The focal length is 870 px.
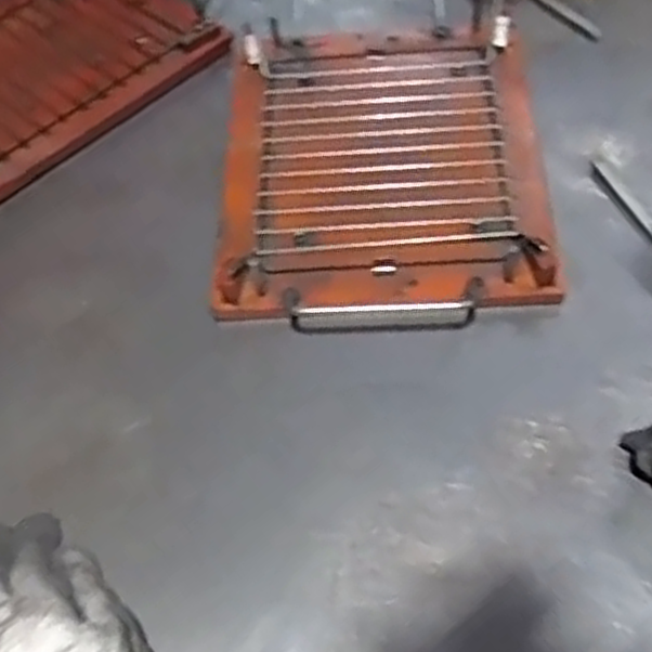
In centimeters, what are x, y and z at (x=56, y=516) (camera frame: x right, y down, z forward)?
(-16.9, 12.0, 54.6)

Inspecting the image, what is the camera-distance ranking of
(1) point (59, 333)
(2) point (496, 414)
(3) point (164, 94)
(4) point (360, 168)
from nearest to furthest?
(2) point (496, 414)
(1) point (59, 333)
(4) point (360, 168)
(3) point (164, 94)

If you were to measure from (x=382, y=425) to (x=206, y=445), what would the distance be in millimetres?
115

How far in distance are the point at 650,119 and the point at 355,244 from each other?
268 millimetres

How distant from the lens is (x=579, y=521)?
1.668ft

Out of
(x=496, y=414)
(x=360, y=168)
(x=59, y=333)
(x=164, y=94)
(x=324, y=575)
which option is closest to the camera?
(x=324, y=575)

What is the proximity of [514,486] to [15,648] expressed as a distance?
297 millimetres

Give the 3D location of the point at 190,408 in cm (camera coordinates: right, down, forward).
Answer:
(-9.0, 5.5, 57.6)

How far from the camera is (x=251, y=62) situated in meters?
0.76

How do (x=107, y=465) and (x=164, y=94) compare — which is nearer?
(x=107, y=465)

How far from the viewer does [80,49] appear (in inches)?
32.49

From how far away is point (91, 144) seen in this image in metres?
0.76

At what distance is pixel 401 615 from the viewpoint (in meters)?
0.49

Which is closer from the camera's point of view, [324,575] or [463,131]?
[324,575]

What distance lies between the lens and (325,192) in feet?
2.24

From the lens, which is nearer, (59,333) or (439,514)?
(439,514)

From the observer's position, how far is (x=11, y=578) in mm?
485

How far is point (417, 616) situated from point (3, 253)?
415 millimetres

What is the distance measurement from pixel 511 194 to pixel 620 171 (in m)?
0.09

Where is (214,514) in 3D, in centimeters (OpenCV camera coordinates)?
(-6.9, 11.8, 53.5)

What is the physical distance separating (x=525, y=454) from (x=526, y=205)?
202 mm

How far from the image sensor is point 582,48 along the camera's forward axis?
759mm

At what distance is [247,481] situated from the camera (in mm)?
546
